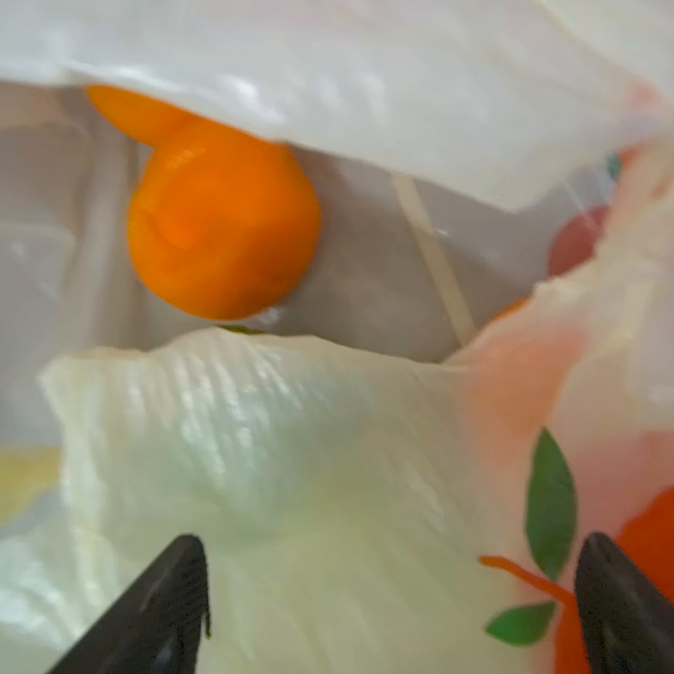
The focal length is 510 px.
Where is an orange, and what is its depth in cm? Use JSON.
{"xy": [224, 215], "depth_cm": 17.9}
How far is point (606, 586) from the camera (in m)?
0.08
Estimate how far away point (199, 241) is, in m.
0.18
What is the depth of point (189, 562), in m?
0.09
